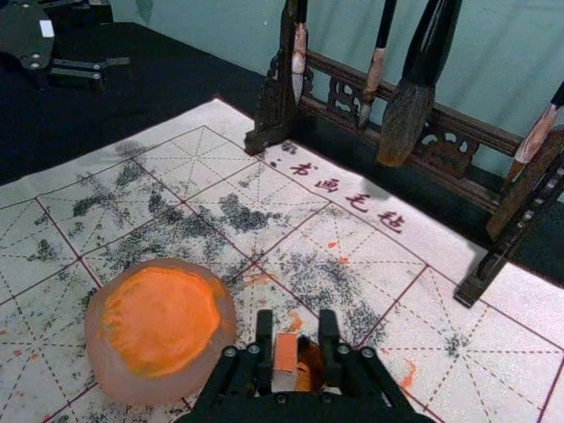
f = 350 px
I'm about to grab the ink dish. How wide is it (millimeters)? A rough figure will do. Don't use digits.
Ninety-four millimetres
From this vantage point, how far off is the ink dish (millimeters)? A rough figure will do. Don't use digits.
Two hundred seventeen millimetres
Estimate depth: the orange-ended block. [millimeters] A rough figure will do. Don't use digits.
One hundred forty-one millimetres
